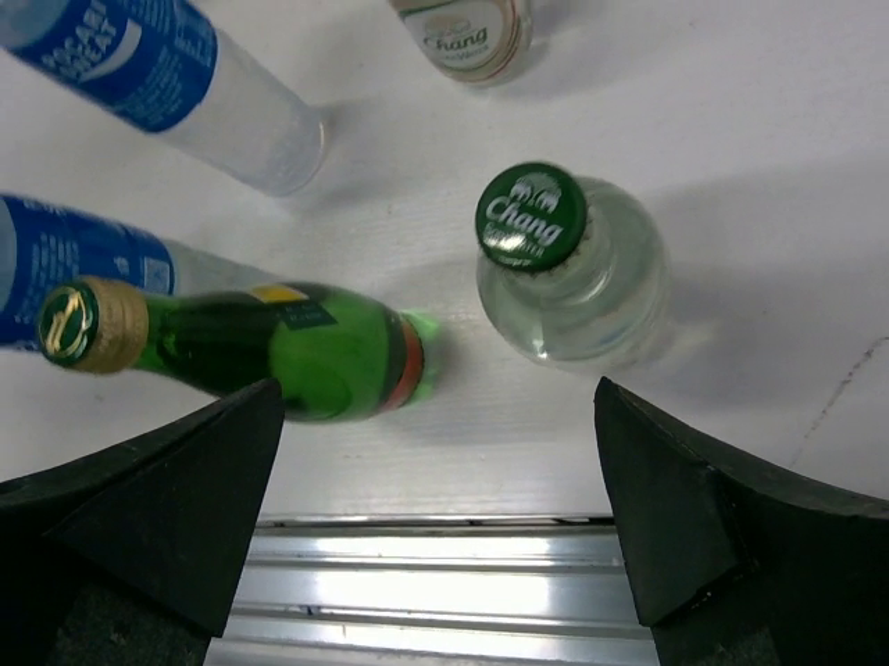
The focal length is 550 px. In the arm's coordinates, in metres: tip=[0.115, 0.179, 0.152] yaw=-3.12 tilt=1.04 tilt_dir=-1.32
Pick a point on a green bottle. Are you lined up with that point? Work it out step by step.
Green bottle: pixel (347, 357)
Where the gripper would land, going straight down: (550, 397)
Offset right in the image ≈ -0.068 m
Offset up in the image ≈ 0.017 m
Image right, in the arm's axes = (cos(yaw), sin(yaw)) = (cos(-3.12), sin(-3.12)) = (-1.000, -0.022)
Image up, in the arm's axes = (-sin(yaw), cos(yaw)) = (0.022, -1.000)
Move = offset right × image right + offset up × image up = -0.068 × (-1.000, -0.022) + 0.017 × (0.022, -1.000) = (0.068, -0.016) m
Goal = tip + move = (0.115, 0.179) + (0.068, -0.016) = (0.183, 0.163) m
Length of the move = √(0.068² + (-0.016)²) = 0.070 m
Lined up (within 0.02 m)? 0.070 ≥ 0.02, so no
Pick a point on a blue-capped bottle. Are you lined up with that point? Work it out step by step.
Blue-capped bottle: pixel (50, 243)
Where the gripper would land, going straight down: (550, 397)
Offset right in the image ≈ -0.158 m
Offset up in the image ≈ 0.058 m
Image right, in the arm's axes = (cos(yaw), sin(yaw)) = (cos(-3.12), sin(-3.12)) = (-1.000, -0.022)
Image up, in the arm's axes = (-sin(yaw), cos(yaw)) = (0.022, -1.000)
Move = offset right × image right + offset up × image up = -0.158 × (-1.000, -0.022) + 0.058 × (0.022, -1.000) = (0.159, -0.055) m
Goal = tip + move = (0.115, 0.179) + (0.159, -0.055) = (0.274, 0.124) m
Length of the move = √(0.159² + (-0.055)²) = 0.168 m
Lined up (within 0.02 m)? 0.168 ≥ 0.02, so no
